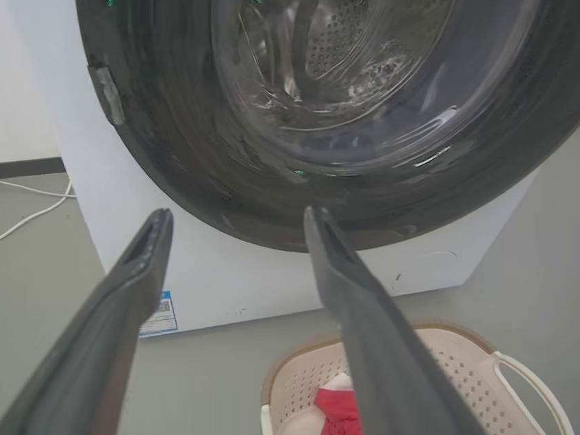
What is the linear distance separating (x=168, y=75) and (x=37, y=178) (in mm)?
936

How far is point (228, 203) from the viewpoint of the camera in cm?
36.2

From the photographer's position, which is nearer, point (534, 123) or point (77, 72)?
point (77, 72)

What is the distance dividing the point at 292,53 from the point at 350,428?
456 millimetres

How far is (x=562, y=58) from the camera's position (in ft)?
1.119

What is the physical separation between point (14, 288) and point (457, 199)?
0.815m

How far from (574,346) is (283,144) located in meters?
0.605

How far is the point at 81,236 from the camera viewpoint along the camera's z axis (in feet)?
2.473

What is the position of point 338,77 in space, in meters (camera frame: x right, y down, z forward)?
(0.055, -0.160, 0.384)

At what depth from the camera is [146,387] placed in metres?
0.518

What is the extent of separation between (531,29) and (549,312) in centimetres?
52.9

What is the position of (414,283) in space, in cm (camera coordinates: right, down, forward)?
(22.3, 11.7, 65.0)

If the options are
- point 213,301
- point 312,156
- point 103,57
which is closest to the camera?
point 103,57

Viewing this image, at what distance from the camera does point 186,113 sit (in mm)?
291

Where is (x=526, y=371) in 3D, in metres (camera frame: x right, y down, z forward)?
(0.267, 0.175, 0.420)

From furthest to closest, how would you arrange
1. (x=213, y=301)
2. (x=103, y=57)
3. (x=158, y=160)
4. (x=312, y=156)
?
(x=213, y=301) > (x=312, y=156) > (x=158, y=160) > (x=103, y=57)

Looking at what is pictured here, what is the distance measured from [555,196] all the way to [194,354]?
3.077ft

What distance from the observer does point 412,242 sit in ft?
1.835

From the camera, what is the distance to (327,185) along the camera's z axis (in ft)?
1.303

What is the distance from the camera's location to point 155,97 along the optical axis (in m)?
0.268

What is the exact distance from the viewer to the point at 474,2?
0.346 metres

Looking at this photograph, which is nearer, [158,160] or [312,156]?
[158,160]

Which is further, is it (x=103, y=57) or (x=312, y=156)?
(x=312, y=156)
